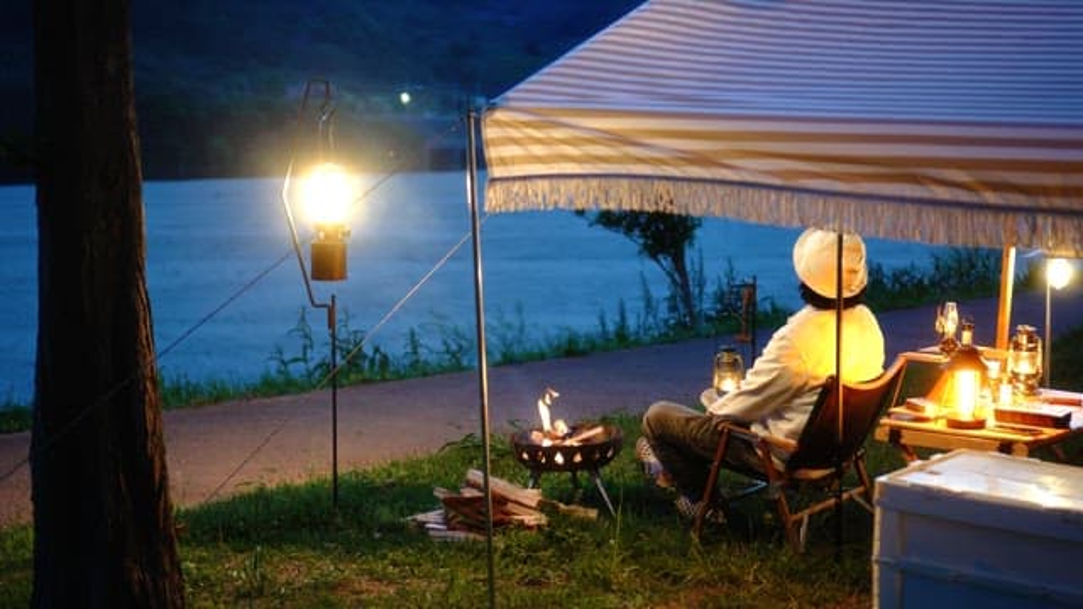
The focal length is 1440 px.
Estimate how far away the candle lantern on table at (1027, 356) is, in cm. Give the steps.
Edges: (1027, 324), (1024, 396)
Physical size ≈ 31.4 cm
Size in the image = √((1027 − 1024)² + (396 − 324)²) = 72 px
Depth = focal length × physical size ÷ size in the image = 1440 × 31.4 ÷ 72 = 628.0 cm
